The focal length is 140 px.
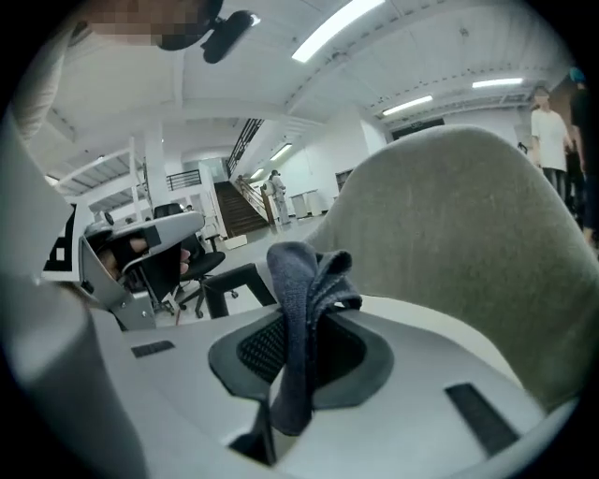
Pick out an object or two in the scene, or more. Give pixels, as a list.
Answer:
- cloth (301, 309)
- backrest (468, 233)

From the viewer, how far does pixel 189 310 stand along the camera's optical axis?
1.08 meters

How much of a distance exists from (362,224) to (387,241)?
5.0 centimetres

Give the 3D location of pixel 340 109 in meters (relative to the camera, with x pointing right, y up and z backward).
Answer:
(0.847, 3.000, -2.699)

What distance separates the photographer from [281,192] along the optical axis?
368.7cm

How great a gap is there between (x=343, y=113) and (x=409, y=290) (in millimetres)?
3943

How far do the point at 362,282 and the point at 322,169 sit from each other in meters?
4.00

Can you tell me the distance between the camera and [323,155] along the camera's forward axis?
3560mm

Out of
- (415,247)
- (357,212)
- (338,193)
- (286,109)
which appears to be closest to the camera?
(415,247)

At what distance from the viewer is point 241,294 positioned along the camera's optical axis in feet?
4.27

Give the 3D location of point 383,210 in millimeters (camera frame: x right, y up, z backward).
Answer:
(126, 36, -208)

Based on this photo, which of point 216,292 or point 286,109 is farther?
point 286,109

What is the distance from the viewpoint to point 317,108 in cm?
264.5

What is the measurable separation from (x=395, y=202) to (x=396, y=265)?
3.92 inches

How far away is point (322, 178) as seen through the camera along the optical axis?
12.602ft

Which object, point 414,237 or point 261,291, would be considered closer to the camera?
point 414,237

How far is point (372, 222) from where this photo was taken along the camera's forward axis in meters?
0.22

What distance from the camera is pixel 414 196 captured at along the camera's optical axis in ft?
0.55
